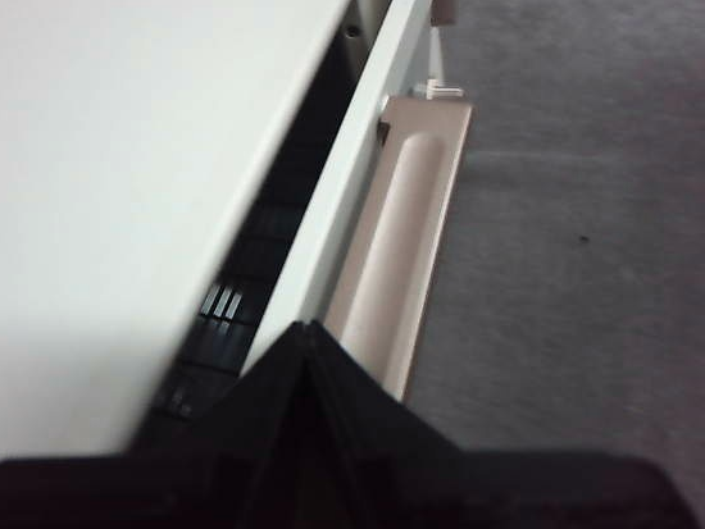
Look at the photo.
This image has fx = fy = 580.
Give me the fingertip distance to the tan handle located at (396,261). Approx. 42 millimeters.
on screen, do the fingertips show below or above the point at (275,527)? Above.
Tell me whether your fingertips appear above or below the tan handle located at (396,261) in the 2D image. Below.
